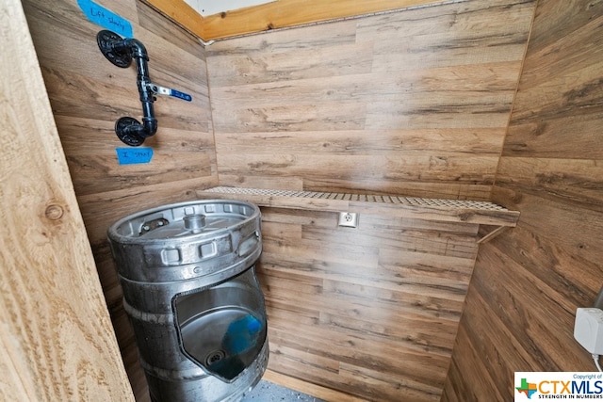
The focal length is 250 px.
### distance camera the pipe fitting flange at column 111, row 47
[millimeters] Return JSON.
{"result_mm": 572}

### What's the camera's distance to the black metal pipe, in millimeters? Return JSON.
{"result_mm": 589}

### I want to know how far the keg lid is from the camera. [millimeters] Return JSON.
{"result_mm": 655}

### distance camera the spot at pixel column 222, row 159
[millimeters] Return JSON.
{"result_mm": 903}

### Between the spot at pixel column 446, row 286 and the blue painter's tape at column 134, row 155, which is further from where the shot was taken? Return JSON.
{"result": "spot at pixel column 446, row 286"}

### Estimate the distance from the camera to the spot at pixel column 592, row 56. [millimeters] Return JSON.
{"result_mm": 458}

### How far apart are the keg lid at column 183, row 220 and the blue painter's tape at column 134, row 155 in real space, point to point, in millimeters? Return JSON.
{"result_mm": 207}

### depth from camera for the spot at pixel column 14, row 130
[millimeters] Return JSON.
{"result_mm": 298}

